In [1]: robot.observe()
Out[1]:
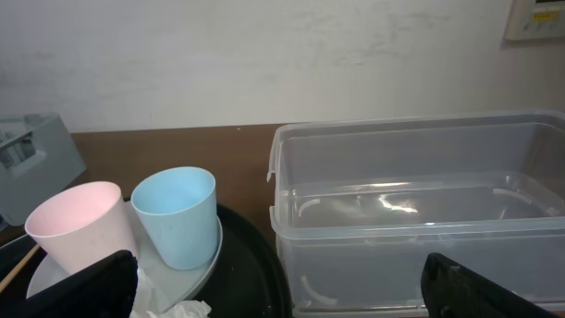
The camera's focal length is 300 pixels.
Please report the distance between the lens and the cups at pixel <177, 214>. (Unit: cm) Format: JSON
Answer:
{"estimate_cm": 24.9}
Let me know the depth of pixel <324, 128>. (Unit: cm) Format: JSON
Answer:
{"estimate_cm": 35.0}
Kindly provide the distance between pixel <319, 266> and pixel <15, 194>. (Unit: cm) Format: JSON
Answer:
{"estimate_cm": 42.2}
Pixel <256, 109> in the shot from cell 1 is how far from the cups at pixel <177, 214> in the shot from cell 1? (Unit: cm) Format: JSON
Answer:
{"estimate_cm": 40.3}
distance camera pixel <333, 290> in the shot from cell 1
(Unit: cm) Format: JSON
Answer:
{"estimate_cm": 24.9}
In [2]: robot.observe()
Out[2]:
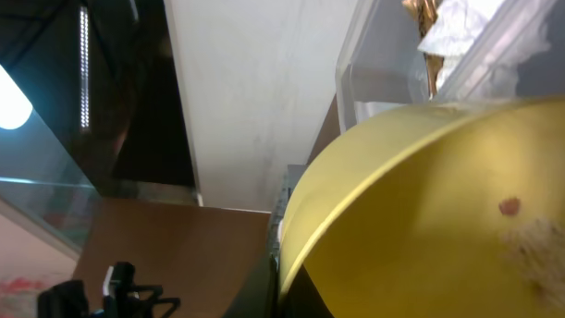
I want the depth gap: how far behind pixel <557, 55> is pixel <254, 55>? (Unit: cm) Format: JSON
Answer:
{"estimate_cm": 45.3}
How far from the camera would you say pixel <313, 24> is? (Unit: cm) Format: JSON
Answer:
{"estimate_cm": 58.6}
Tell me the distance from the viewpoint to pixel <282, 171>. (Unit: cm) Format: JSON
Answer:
{"estimate_cm": 103.9}
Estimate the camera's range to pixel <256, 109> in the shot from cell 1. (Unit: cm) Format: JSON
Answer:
{"estimate_cm": 62.3}
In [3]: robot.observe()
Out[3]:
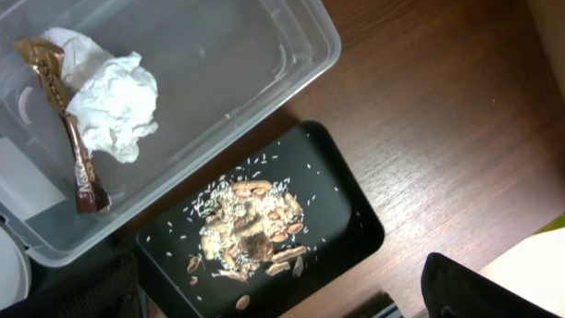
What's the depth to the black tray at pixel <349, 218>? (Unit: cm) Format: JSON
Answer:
{"estimate_cm": 40.1}
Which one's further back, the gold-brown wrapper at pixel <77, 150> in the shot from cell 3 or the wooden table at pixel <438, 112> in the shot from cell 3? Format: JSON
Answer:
{"estimate": "wooden table"}
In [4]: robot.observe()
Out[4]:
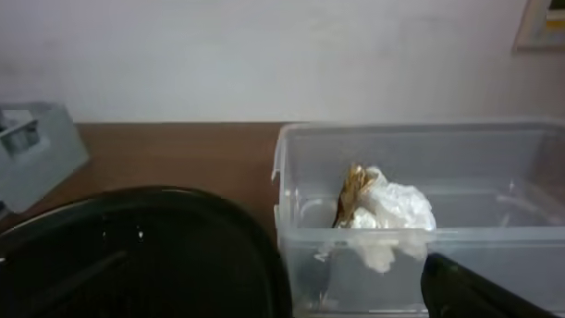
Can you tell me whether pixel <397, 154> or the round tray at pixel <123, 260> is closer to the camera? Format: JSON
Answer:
{"estimate": "round tray at pixel <123, 260>"}
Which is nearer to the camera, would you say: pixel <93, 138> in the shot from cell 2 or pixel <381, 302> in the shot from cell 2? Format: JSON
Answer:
{"estimate": "pixel <381, 302> in the shot from cell 2"}
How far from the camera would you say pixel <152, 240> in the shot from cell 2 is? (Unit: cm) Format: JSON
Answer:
{"estimate_cm": 116.5}
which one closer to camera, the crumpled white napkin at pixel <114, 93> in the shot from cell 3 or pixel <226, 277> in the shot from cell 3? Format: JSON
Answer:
{"estimate": "crumpled white napkin at pixel <114, 93> in the shot from cell 3"}
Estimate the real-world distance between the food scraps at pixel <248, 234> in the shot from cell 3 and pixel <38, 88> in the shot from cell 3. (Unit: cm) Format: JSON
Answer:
{"estimate_cm": 28.3}
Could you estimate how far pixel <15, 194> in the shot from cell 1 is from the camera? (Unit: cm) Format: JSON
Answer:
{"estimate_cm": 39.2}
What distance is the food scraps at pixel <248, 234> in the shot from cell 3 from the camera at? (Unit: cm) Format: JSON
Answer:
{"estimate_cm": 37.6}
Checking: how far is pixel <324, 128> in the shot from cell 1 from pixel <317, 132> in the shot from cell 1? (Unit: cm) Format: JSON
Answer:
{"estimate_cm": 0.9}
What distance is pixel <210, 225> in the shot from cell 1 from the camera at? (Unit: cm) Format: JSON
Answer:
{"estimate_cm": 28.5}
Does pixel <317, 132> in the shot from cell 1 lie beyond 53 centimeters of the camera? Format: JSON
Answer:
{"estimate": false}
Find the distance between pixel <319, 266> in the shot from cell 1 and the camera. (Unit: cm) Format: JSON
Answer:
{"estimate_cm": 22.1}
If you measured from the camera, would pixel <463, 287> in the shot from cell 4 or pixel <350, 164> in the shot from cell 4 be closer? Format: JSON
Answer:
{"estimate": "pixel <463, 287> in the shot from cell 4"}
